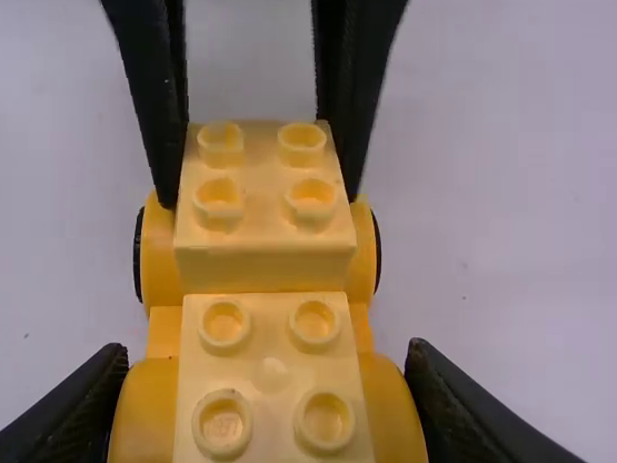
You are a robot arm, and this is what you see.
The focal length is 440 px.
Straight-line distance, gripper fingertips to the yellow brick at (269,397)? approximately 24 mm
